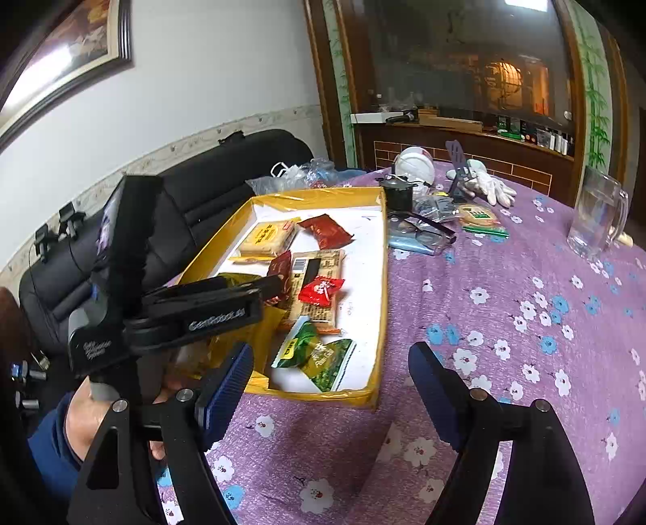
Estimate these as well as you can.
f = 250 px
(1) Camera-to-spot at pixel column 488, row 195 range (cm)?
Solution: approximately 40.2 cm
(2) Which object has the greater depth, the spot at pixel column 185, row 276 or the spot at pixel column 517, row 300?
Solution: the spot at pixel column 185, row 276
(3) Find the depth of the spot at pixel column 208, row 107. Give it in cm.
Solution: approximately 104.0 cm
(4) In this image, which is closer: the spot at pixel column 234, row 78 or the spot at pixel column 273, row 244?
Solution: the spot at pixel column 273, row 244
(5) Is the spot at pixel column 233, row 200 nearer than 50 cm to the camera or not? Write 1 for yes and 0 for no.
Solution: 0
